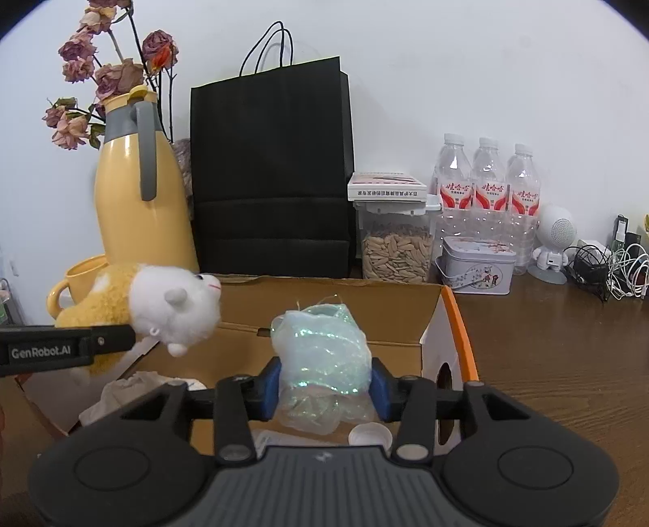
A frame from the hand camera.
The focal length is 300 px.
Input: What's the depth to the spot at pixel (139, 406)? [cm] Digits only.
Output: 7.1
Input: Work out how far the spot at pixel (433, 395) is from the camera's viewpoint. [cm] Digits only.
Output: 8.2
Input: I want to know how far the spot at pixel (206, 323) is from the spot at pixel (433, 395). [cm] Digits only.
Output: 14.9
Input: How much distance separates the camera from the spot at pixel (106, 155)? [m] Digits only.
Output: 0.292
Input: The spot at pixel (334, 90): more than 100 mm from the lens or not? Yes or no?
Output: Yes.
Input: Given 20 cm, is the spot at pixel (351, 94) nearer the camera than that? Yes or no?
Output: No.
